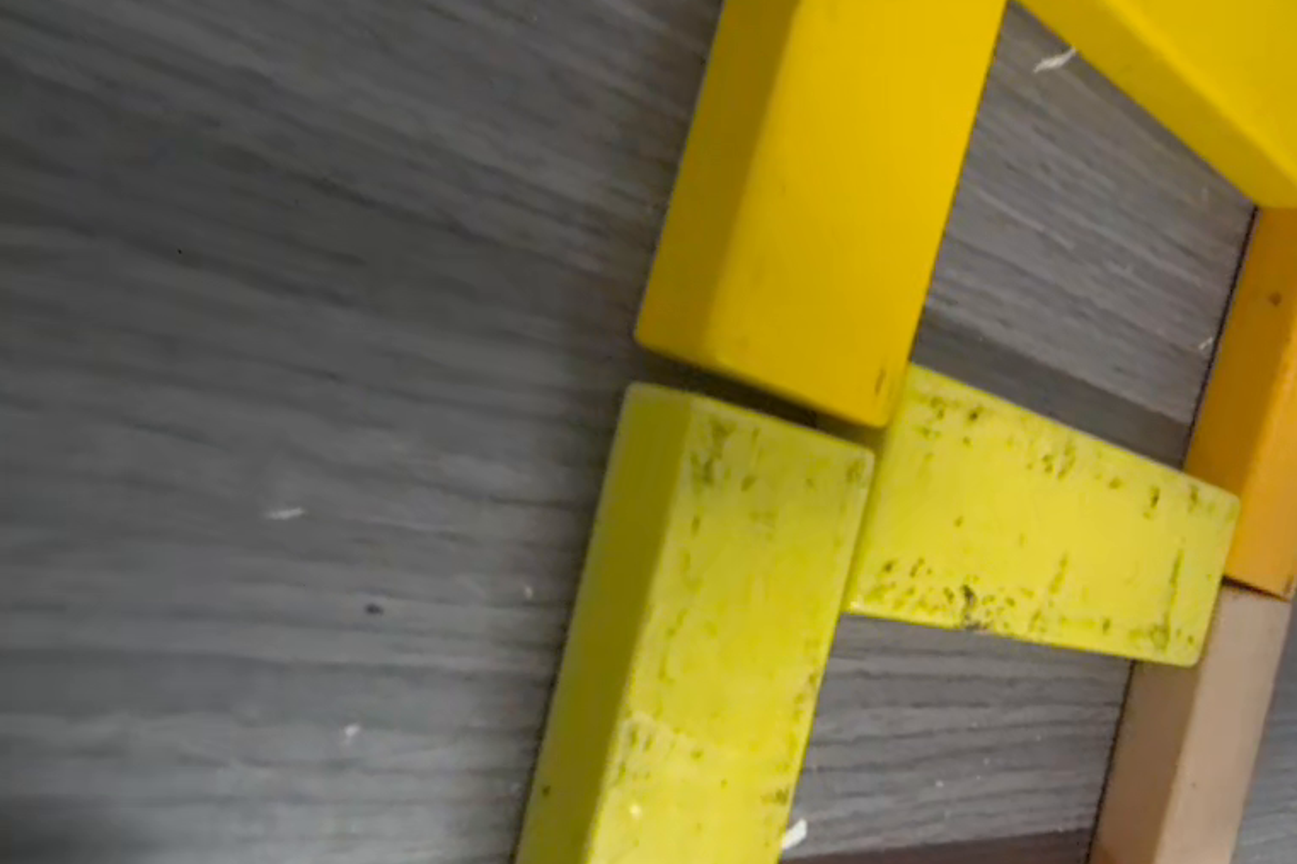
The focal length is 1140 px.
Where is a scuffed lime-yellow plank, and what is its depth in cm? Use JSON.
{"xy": [735, 498], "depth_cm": 12.3}
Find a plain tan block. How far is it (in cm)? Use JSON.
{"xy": [1190, 726], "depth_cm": 20.2}
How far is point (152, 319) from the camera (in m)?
0.10
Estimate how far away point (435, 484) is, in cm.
11.6
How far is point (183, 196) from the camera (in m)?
0.10
